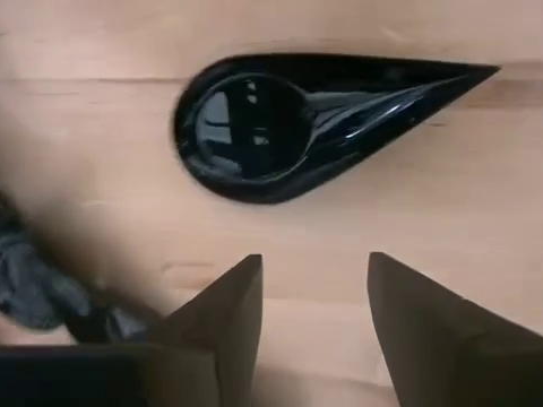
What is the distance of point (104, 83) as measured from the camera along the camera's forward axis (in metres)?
0.134

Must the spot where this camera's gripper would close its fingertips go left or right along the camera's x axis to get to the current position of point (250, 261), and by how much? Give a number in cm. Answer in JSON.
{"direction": "left", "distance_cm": 2.0}

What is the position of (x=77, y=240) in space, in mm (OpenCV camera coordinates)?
(-88, 17, 170)

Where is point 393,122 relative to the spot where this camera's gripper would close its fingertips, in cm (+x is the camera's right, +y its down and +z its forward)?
(2.4, -4.5, 0.7)

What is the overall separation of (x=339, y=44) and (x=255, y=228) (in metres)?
0.074

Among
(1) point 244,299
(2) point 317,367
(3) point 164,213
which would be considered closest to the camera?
(1) point 244,299

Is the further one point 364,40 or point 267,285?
point 267,285

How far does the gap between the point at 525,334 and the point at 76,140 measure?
0.155m

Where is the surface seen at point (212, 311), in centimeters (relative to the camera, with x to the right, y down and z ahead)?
(-1.1, 2.0, 6.9)

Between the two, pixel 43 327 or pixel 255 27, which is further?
pixel 43 327

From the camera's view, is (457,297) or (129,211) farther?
(129,211)

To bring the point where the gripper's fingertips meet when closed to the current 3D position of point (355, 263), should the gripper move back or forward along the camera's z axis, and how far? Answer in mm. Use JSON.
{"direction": "forward", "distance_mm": 36}

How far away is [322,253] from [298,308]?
0.031 metres

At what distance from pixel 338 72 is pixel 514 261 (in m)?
0.093

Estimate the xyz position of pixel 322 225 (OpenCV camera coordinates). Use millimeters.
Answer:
(20, 8, 140)

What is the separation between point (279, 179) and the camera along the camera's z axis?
0.131 m

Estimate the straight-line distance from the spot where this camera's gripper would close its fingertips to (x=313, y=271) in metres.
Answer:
0.043

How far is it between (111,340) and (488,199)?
0.564 feet

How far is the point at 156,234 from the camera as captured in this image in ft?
0.521

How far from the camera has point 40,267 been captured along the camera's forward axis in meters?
0.158

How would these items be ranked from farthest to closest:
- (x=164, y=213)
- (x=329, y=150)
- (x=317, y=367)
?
(x=317, y=367) > (x=164, y=213) > (x=329, y=150)

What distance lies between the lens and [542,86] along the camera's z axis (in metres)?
0.105

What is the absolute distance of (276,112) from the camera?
0.399 ft

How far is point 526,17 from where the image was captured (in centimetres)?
9.9

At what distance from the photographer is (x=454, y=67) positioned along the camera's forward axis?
0.351 ft

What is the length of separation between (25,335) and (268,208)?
6.64 inches

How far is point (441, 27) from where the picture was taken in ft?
0.342
